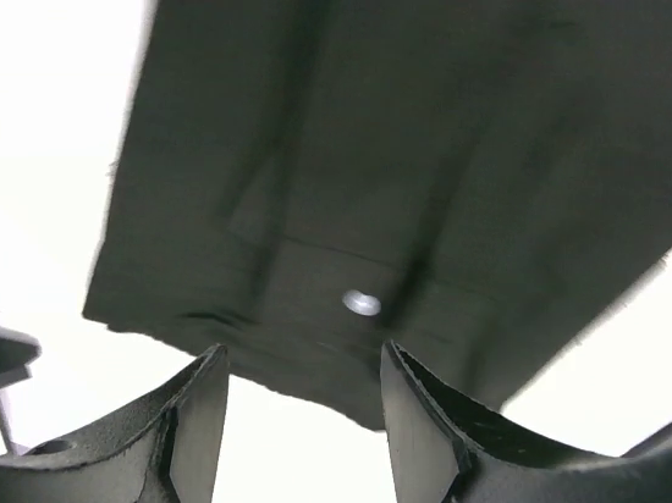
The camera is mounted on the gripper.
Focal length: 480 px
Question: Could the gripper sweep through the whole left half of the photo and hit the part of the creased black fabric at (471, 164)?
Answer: no

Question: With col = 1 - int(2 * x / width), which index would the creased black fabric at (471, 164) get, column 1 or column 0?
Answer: column 0

